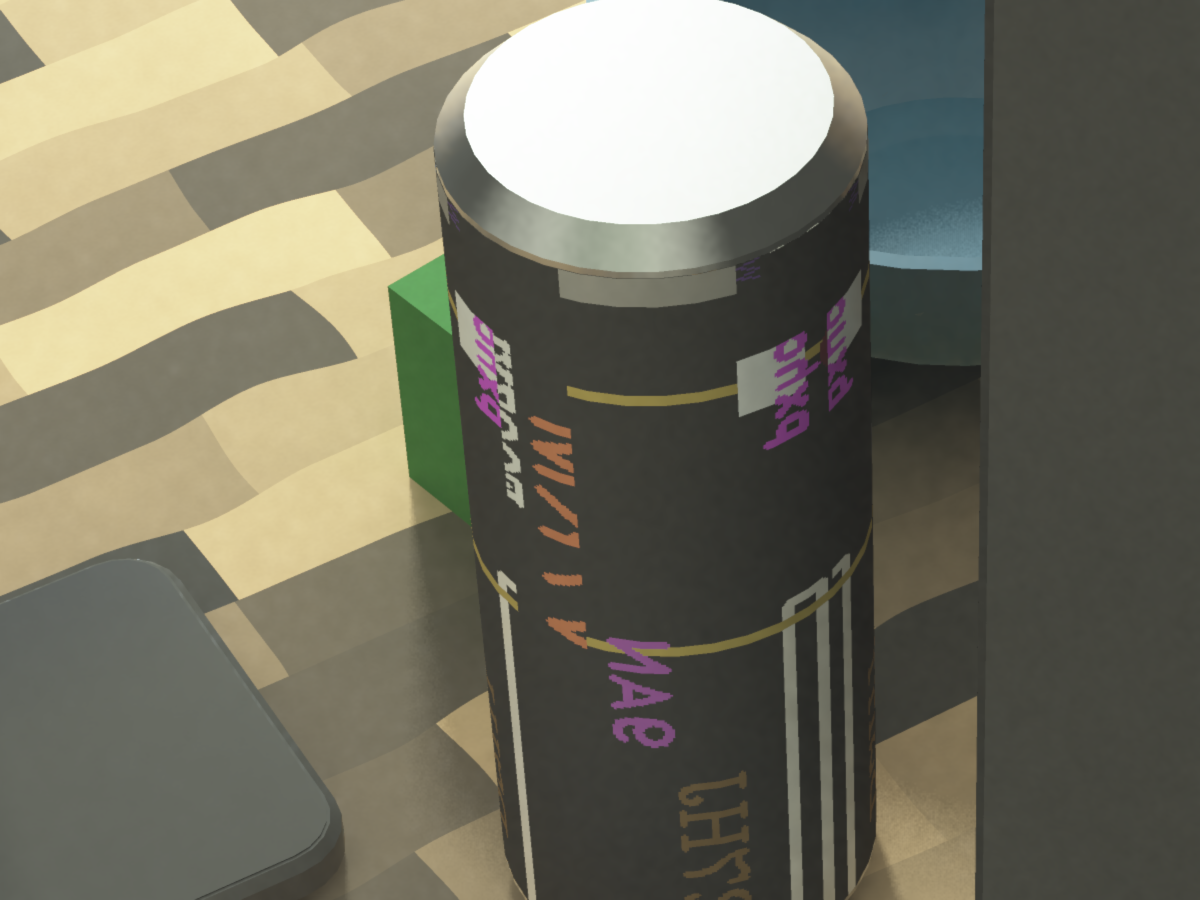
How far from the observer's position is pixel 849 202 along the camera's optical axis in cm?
51.4

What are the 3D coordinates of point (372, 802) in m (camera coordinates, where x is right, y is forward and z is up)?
(-0.033, 0.619, -0.051)

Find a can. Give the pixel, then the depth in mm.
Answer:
(668, 449), 521 mm

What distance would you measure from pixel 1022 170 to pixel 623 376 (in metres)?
0.127

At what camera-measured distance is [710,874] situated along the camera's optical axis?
574mm

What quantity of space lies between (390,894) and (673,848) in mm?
54

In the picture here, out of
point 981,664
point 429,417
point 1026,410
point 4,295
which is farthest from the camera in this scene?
point 4,295

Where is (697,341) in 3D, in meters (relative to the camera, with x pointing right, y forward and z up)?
(0.012, 0.510, 0.013)

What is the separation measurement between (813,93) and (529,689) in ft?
0.306

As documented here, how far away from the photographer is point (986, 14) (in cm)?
40.2

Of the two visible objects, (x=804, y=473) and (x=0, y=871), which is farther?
(x=0, y=871)

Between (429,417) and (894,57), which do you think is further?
(894,57)

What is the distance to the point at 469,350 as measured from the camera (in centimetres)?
52.9

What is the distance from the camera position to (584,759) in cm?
56.3

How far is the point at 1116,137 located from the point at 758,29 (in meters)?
0.149

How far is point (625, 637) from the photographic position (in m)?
0.544

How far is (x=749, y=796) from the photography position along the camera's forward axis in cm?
56.6

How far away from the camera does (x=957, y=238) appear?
69.8 cm
